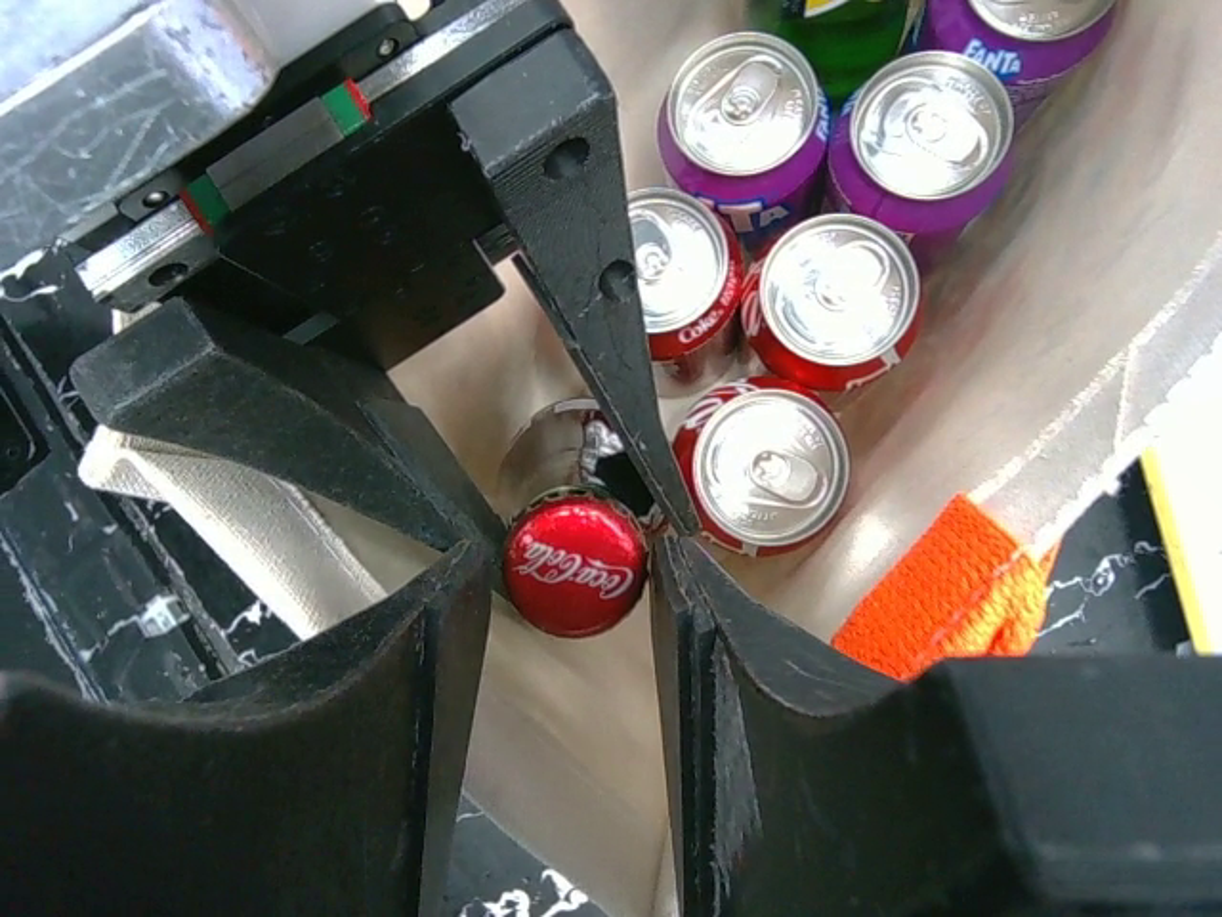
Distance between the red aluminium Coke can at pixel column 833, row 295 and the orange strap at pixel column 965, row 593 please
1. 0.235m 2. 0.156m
2
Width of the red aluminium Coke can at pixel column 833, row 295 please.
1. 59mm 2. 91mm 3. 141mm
1
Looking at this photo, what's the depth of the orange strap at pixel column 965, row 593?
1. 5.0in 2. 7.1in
1
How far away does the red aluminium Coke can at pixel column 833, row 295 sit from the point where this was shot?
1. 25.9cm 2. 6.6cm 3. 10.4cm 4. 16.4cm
1
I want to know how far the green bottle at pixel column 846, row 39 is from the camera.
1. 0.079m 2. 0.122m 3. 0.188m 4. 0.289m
4
